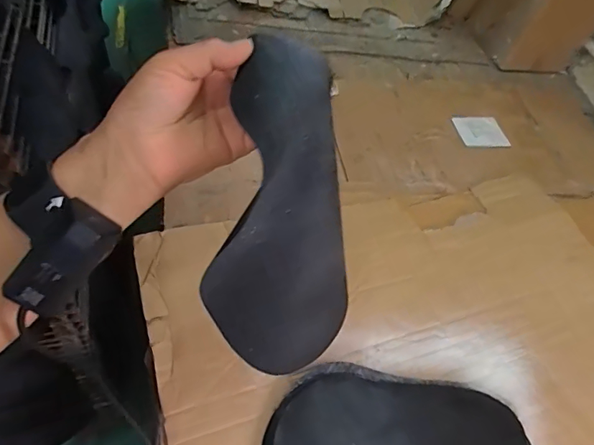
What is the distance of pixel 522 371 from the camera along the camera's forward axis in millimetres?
708

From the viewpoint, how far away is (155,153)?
28.0 cm

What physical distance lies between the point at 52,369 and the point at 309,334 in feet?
1.78

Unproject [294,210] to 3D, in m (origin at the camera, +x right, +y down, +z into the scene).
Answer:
(-0.002, -0.009, 0.340)

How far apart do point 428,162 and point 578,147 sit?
1.619 feet

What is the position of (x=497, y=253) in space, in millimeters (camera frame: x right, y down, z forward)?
(383, 58, 848)

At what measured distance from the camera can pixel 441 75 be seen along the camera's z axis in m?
1.17

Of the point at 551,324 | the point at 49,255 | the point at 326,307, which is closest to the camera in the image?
the point at 49,255

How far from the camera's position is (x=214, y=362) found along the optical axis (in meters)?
0.64

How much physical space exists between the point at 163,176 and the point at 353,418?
1.466 feet

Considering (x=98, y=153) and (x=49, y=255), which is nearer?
(x=49, y=255)

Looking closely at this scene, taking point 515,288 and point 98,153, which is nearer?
point 98,153

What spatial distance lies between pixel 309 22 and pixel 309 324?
41.17 inches

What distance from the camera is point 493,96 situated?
3.872ft

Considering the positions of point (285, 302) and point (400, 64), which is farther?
point (400, 64)

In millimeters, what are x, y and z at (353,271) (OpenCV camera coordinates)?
(94, 82, 744)

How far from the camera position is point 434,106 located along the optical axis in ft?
3.75

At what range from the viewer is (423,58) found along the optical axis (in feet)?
4.07

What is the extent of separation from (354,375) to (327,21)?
0.98 m

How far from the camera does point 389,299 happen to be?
74.2cm

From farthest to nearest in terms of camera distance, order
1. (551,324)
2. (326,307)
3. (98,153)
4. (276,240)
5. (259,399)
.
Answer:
1. (551,324)
2. (259,399)
3. (326,307)
4. (276,240)
5. (98,153)

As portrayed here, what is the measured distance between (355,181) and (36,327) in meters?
0.60

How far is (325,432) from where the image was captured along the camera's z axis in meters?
0.58
